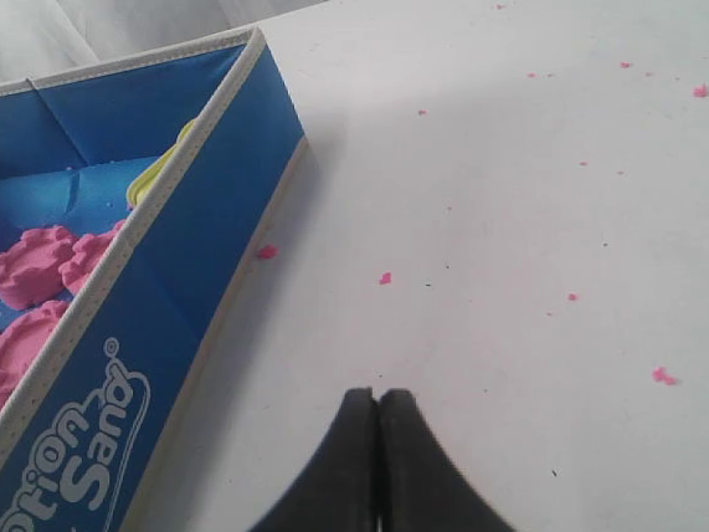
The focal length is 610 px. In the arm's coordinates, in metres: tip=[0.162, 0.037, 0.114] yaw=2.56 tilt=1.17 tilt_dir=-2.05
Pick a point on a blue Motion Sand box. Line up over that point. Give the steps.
Blue Motion Sand box: at (163, 285)
Going straight down, the gripper lands: below the image
Gap right in the image ≈ -0.125 m
Gap up in the image ≈ 0.145 m
Image right, in the arm's axes = (cos(yaw), sin(yaw)) = (cos(2.56), sin(2.56)) = (-0.836, 0.549)
Image up, in the arm's axes = (-sin(yaw), cos(yaw)) = (-0.549, -0.836)
Move = gap right * image right + gap up * image up = -0.125 * (-0.836, 0.549) + 0.145 * (-0.549, -0.836) = (0.025, -0.190) m
Goal = tip + move = (0.162, 0.037) + (0.025, -0.190) = (0.187, -0.153) m
Length of the move = sqrt(0.025^2 + (-0.190)^2) = 0.192 m
Already lined up (within 0.02 m)? 0.192 >= 0.02, so no
